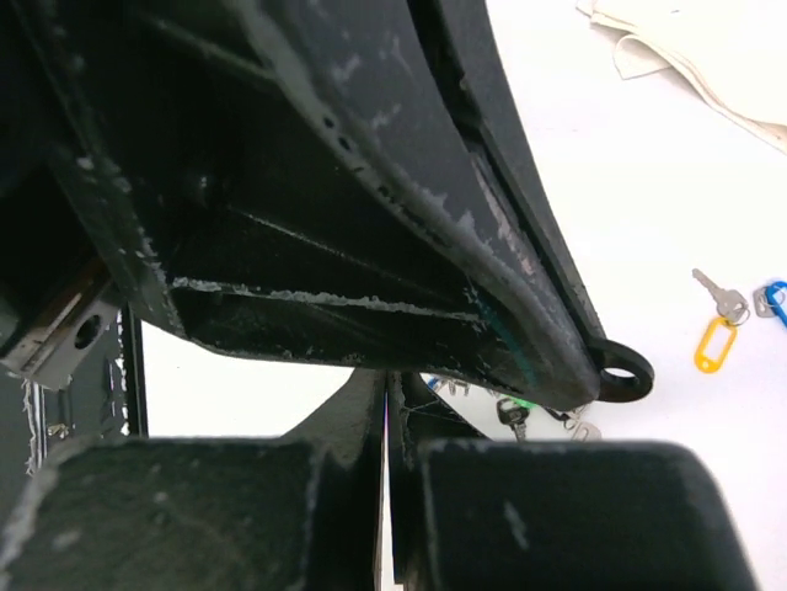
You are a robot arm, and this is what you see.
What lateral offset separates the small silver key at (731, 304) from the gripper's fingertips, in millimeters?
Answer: right by 282 millimeters
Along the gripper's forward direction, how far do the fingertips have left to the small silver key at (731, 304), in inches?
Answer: about 6.3 inches
